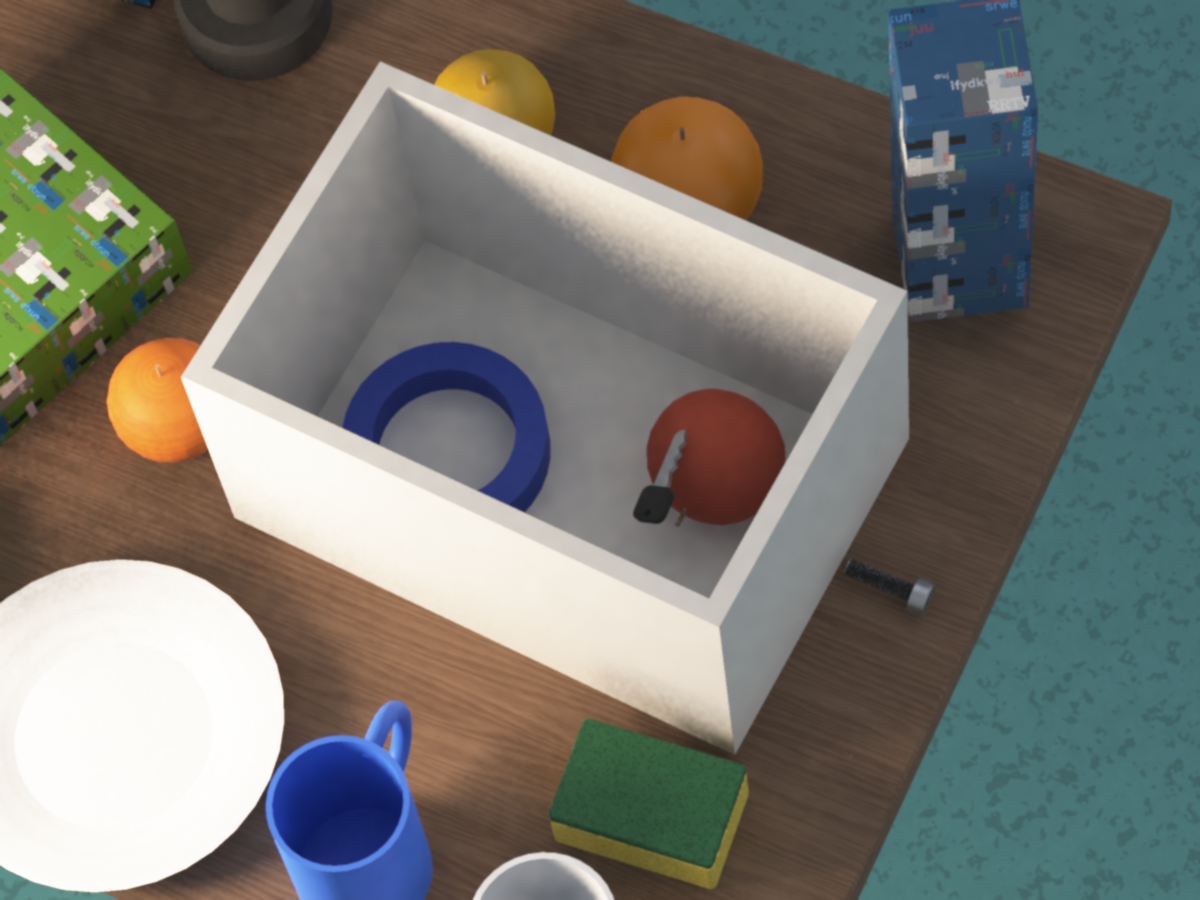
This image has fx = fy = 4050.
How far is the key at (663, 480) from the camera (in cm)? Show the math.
Real size ≈ 5.3 cm
Edge pixels: (646, 522), (685, 430)
Size in the image = sqrt((685 - 646)^2 + (522 - 430)^2) = 100 px
Distance from the camera = focal length * real size / size in the image = 4050 * 5.3 / 100 = 214.7 cm
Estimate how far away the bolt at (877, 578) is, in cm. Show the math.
Real size ≈ 4.8 cm
Edge pixels: (846, 566), (930, 600)
Size in the image = sqrt((930 - 846)^2 + (600 - 566)^2) = 91 px
Distance from the camera = focal length * real size / size in the image = 4050 * 4.8 / 91 = 213.6 cm
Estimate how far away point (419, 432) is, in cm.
216.5
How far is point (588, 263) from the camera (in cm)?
213.0
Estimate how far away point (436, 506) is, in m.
1.977
